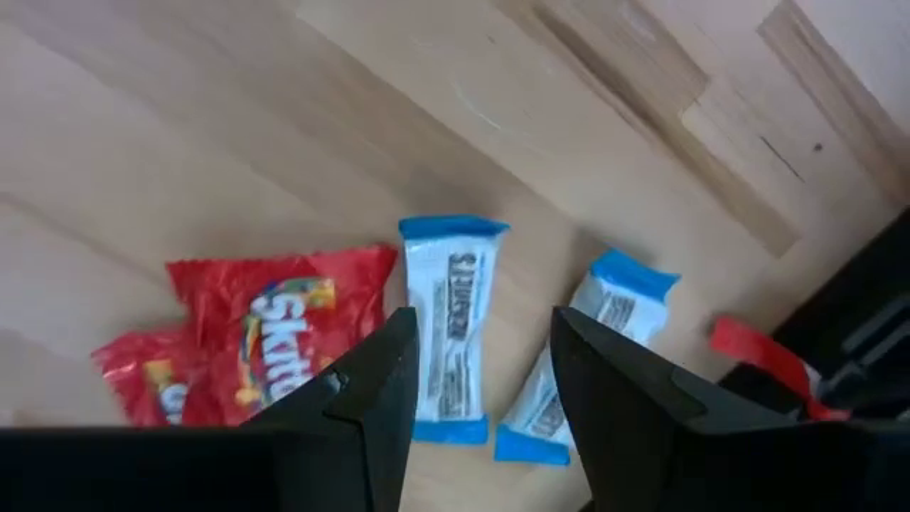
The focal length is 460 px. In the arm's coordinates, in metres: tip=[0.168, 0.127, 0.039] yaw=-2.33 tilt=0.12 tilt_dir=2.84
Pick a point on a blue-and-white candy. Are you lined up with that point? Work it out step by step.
Blue-and-white candy: pixel (450, 330)
Going straight down, the gripper lands at: (481, 257)
Offset right in the image: about -0.010 m
Offset up in the image: about -0.026 m
Image right, in the arm's axes = (cos(yaw), sin(yaw)) = (cos(-2.33), sin(-2.33)) = (-0.688, -0.725)
Image up, in the arm's axes = (-sin(yaw), cos(yaw)) = (0.725, -0.688)
Move = offset right * image right + offset up * image up = -0.010 * (-0.688, -0.725) + (-0.026) * (0.725, -0.688) = (-0.012, 0.025) m
Target = tip + move = (0.168, 0.127) + (-0.012, 0.025) = (0.156, 0.152) m
Distance to move = sqrt((-0.012)^2 + 0.025^2) = 0.028 m
Lined up (within 0.02 m)? 0.028 >= 0.02, so no
